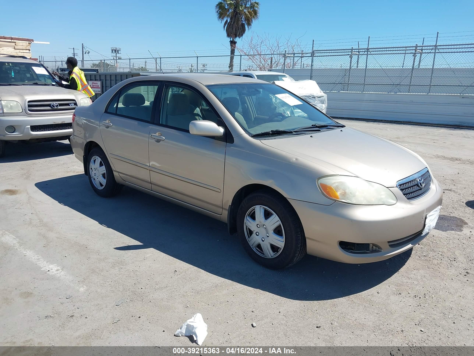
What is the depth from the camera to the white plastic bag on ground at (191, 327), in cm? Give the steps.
Edges: (174, 335), (207, 325)
True size across the line of sight: about 23.6 cm
Apparent size = sqrt((207 - 174)^2 + (335 - 325)^2) = 34 px
Focal length: about 380 px
Depth = focal length * true size / apparent size = 380 * 23.6 / 34 = 263.8 cm
